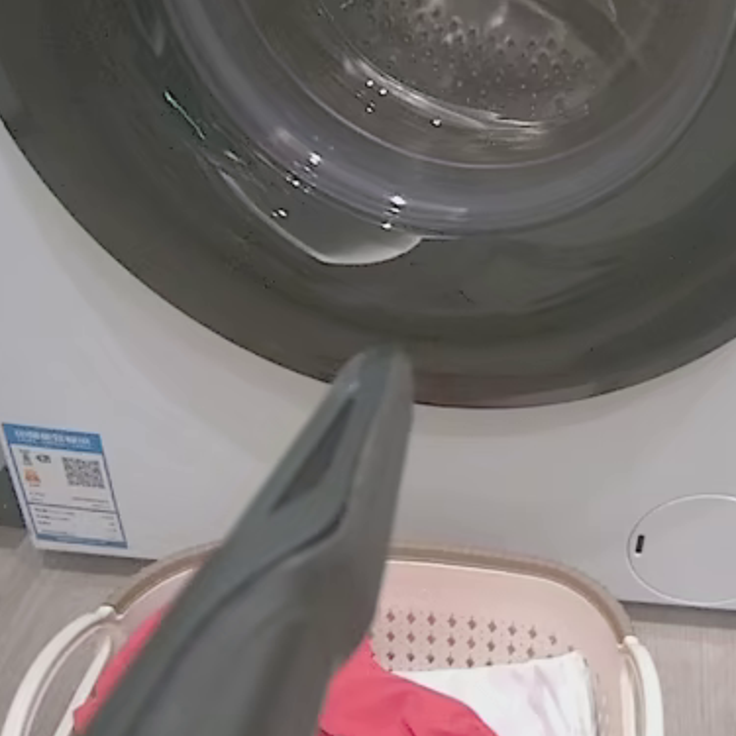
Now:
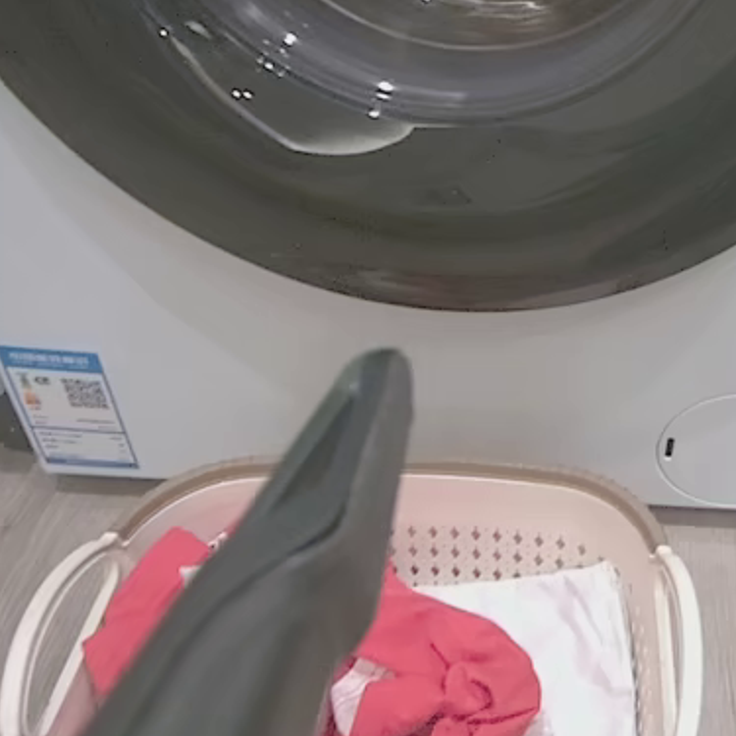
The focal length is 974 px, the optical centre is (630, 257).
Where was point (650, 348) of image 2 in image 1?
[625, 447]
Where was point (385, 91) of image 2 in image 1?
[397, 205]
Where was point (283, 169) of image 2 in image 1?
[303, 276]
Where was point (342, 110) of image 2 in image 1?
[359, 223]
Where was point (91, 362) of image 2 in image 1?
[92, 442]
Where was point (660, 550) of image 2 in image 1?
[627, 641]
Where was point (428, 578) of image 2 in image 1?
[404, 663]
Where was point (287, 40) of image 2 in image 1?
[313, 159]
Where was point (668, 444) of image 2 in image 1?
[639, 540]
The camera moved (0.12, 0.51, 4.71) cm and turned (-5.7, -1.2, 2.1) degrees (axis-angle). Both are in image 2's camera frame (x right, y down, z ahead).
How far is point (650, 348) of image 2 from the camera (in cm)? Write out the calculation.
Same point in image 1: (625, 447)
Lens distortion: small
Corrected for the turn = (625, 447) rotated by (5.7, 1.2, -2.1) degrees = (650, 348)
Disparity in x = 650 − 650 = 0 px, too small to triangulate
Depth by eye ≈ 60.2 cm
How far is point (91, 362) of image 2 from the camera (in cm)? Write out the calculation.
Same point in image 1: (92, 442)
Lens distortion: small
Corrected for the turn = (92, 442) rotated by (5.7, 1.2, -2.1) degrees = (131, 360)
Disparity in x = 131 − 91 = 40 px
Pixels from centre = 131 − 630 = -499 px
Depth = (focal length × move right − pixels from centre × move ahead) / disparity = (974 × 0.12 − (-499) × 4.71) / 40 = (116.88 − (-2350.29)) / 40 = 2467.17 / 40 = 61.7 cm
